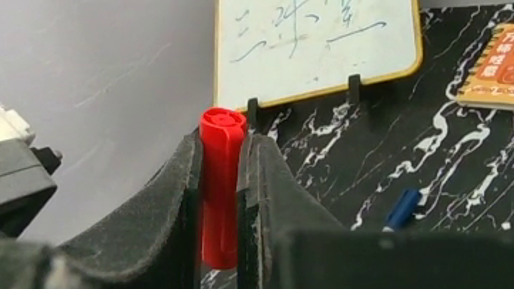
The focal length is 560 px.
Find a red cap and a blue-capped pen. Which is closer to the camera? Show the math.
Red cap: pixel (221, 124), depth ~ 14.2 cm
Blue-capped pen: pixel (402, 212), depth ~ 45.4 cm
Comparison: 14.2 < 45.4
Closer: red cap
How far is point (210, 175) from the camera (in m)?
0.137
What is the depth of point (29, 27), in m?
0.717
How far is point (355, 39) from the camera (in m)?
0.618
